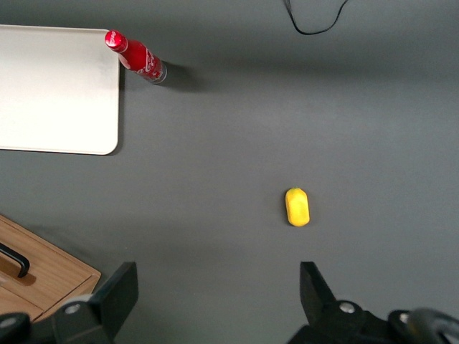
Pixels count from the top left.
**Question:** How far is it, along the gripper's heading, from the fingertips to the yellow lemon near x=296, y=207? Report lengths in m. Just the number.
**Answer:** 0.399

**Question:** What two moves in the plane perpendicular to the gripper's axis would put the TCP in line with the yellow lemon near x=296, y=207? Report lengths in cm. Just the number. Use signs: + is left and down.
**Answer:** (-13.6, 6.9)

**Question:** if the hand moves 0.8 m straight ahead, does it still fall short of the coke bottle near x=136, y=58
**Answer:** No

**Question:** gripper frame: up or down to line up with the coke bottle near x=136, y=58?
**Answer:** up

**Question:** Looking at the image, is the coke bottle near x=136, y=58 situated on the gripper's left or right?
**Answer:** left

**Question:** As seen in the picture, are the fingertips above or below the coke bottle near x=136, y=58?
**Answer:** Below

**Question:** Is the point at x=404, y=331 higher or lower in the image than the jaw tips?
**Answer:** Lower

